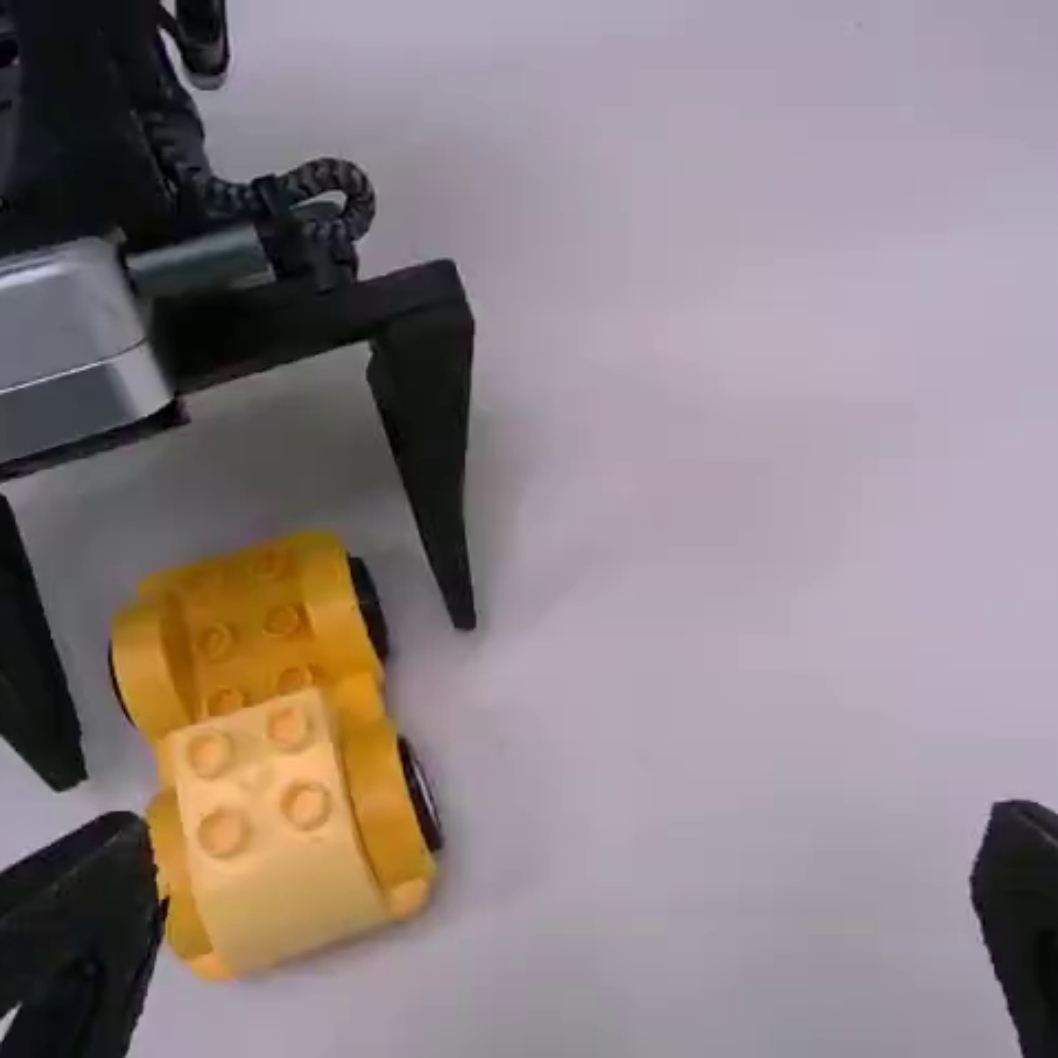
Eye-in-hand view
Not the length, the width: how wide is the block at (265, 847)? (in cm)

5.2

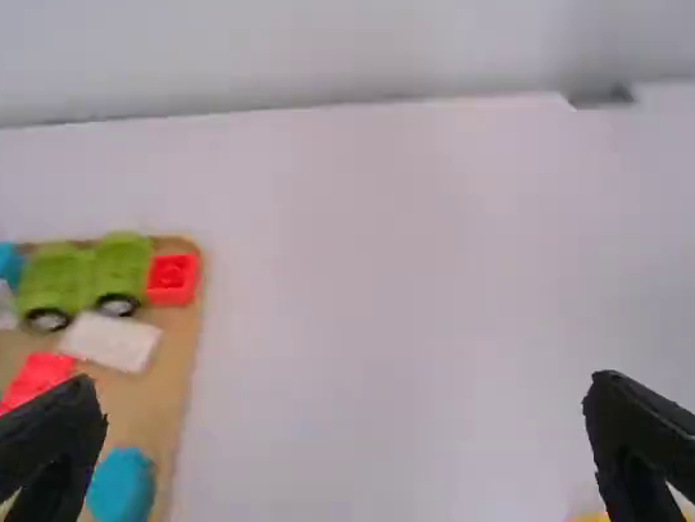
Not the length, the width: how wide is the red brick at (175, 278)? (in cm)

3.7

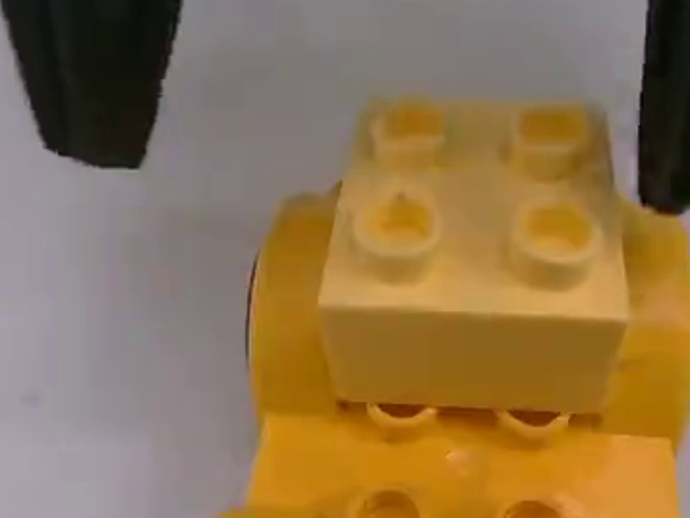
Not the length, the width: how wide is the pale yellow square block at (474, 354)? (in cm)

3.2

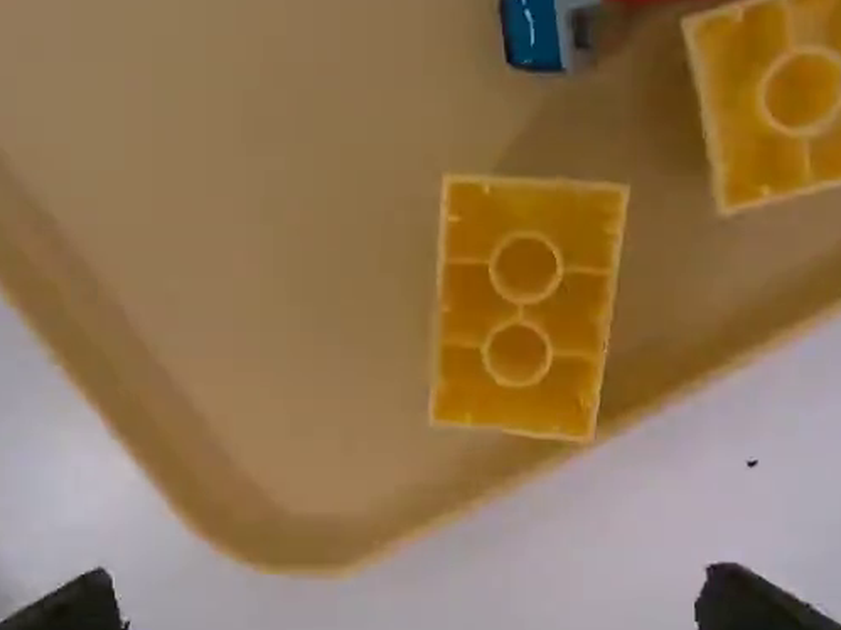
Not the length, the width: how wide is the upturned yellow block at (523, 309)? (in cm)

3.3

